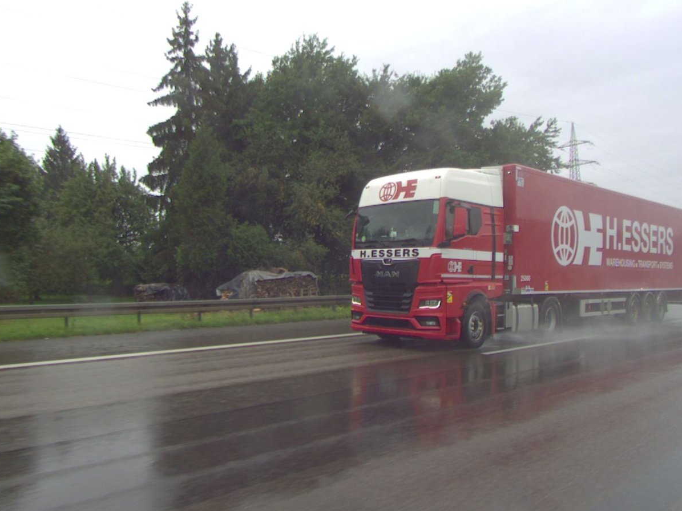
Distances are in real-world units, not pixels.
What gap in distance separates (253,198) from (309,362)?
88.8 ft

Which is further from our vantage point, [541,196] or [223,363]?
[541,196]

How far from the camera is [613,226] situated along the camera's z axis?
17.6 metres

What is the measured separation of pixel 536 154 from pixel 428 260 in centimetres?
2806

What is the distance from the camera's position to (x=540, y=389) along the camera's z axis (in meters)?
14.2

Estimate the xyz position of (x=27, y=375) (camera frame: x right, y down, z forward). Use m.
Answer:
(-4.58, 1.69, 7.74)

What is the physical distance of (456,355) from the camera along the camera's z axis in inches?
449

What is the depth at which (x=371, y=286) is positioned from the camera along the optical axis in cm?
1299

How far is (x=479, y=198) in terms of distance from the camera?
1263 cm

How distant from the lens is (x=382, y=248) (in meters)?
12.8

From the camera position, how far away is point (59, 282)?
33.7m

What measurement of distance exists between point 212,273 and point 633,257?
22000 millimetres

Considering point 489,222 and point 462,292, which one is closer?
point 462,292

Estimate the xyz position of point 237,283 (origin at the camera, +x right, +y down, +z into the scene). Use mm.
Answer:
(-5011, 1307, 27065)

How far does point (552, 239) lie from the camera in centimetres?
1481

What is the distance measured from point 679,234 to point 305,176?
61.6 feet

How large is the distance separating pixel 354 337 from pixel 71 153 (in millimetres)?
67186

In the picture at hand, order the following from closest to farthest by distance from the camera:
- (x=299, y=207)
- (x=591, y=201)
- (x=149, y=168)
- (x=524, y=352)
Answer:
(x=524, y=352) < (x=591, y=201) < (x=299, y=207) < (x=149, y=168)

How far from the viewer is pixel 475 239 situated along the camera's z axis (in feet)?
40.7

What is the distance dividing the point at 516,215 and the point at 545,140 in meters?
27.2

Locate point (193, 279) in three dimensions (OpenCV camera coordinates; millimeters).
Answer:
(-9843, 1530, 36870)

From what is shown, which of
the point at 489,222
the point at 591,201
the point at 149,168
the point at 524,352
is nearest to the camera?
the point at 524,352
